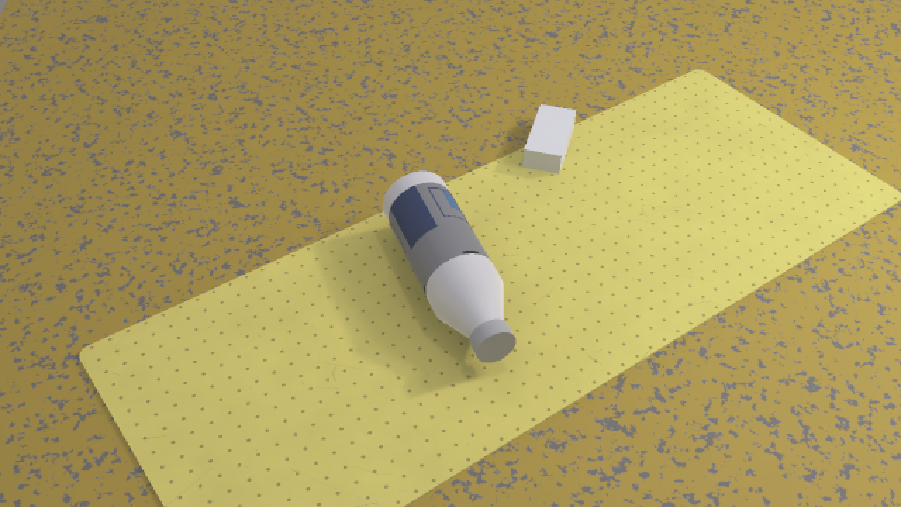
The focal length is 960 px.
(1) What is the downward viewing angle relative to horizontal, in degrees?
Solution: 44 degrees.
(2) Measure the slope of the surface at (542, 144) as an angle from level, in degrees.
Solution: 1 degree.
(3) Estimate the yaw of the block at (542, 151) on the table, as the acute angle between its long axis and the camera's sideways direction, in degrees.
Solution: 74 degrees.
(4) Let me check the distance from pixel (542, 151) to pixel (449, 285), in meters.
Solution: 0.208 meters.
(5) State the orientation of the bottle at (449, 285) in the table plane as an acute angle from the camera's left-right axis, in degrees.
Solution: 69 degrees.
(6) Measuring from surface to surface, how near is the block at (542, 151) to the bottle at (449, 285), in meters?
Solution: 0.094 meters.
